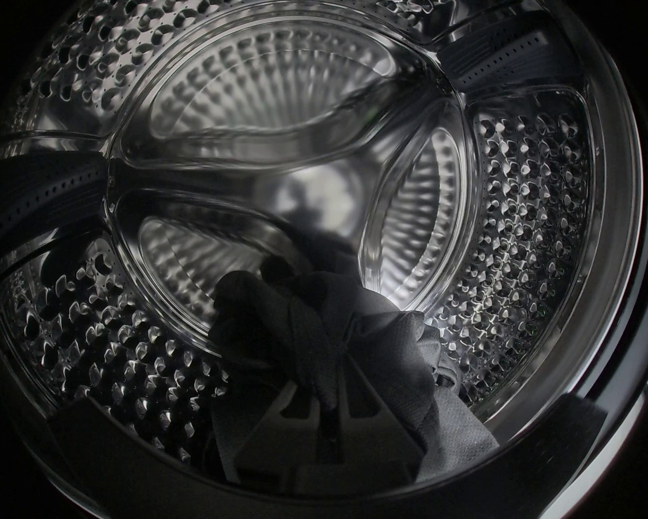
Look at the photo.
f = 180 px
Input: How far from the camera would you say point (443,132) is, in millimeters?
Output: 156
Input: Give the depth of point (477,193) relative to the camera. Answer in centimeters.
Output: 18.8
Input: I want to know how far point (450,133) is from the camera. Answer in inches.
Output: 6.2
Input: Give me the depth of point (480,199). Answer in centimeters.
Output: 18.9
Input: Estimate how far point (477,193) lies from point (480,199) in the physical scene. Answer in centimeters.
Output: 1.0
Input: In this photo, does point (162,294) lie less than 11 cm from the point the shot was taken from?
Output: no
